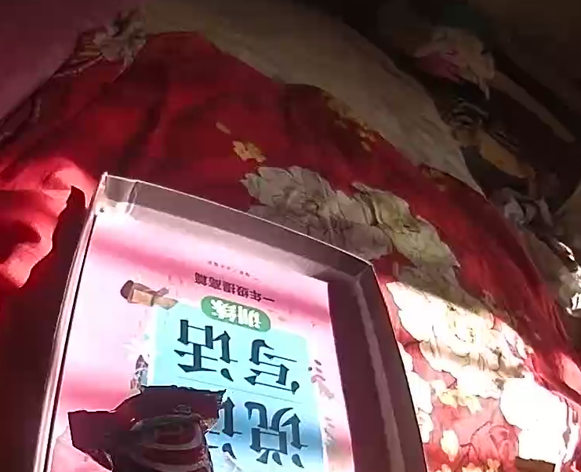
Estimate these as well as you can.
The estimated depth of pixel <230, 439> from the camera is 24.7 cm.
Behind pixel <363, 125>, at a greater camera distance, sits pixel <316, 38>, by 56.8 cm.
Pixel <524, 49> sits 174.9 cm from the camera.
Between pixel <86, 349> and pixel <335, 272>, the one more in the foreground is pixel <86, 349>.
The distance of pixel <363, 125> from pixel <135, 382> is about 57.8 cm.
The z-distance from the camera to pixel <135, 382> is 24.1 cm.
